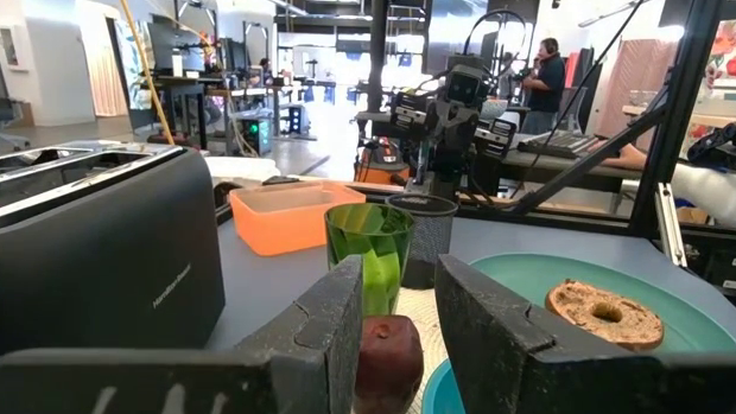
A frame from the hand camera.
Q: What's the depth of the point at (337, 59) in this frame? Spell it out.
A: five hundred eleven centimetres
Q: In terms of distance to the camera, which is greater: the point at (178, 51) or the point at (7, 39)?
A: the point at (7, 39)
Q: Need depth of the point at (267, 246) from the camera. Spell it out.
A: fifty-three centimetres
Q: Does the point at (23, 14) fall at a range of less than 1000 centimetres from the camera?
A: yes
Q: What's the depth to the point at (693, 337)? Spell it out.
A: thirty-seven centimetres
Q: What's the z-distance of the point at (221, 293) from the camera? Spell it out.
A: thirty-eight centimetres
